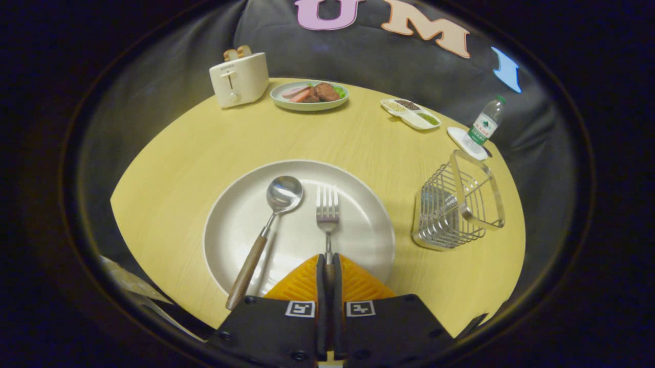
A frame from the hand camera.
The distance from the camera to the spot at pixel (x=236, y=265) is 6.0in.
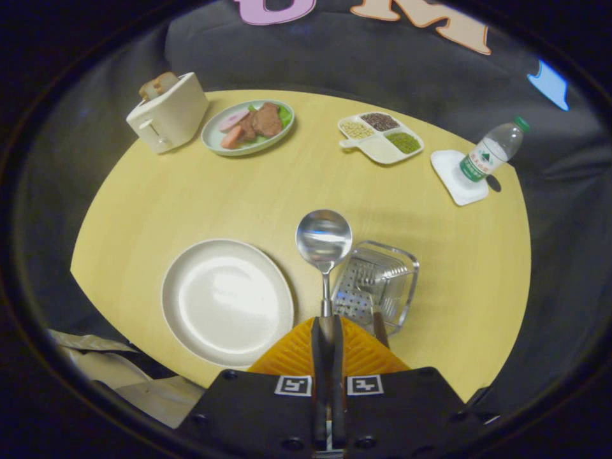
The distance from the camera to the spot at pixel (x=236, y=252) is 11.6in.
